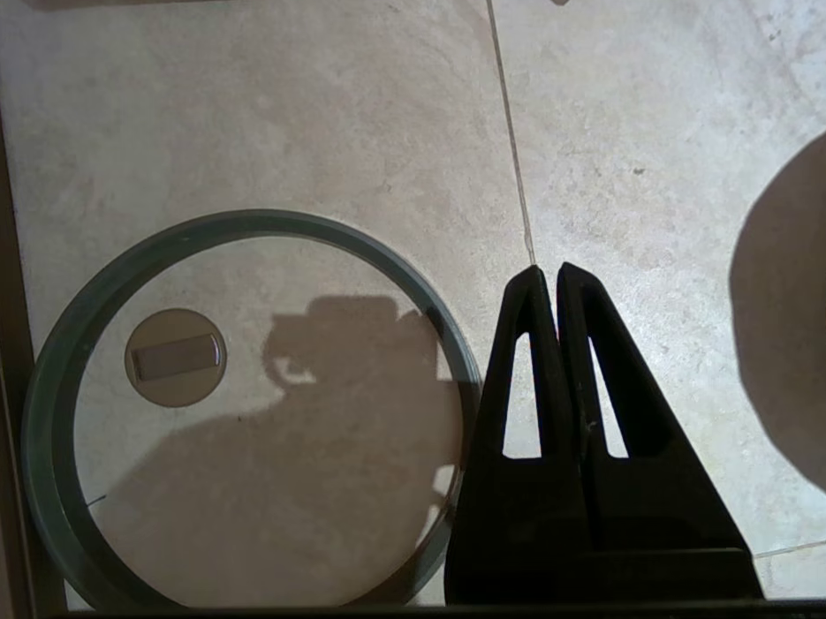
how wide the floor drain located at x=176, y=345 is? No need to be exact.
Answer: 6 cm
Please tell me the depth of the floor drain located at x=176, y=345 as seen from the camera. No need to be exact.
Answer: 34 cm
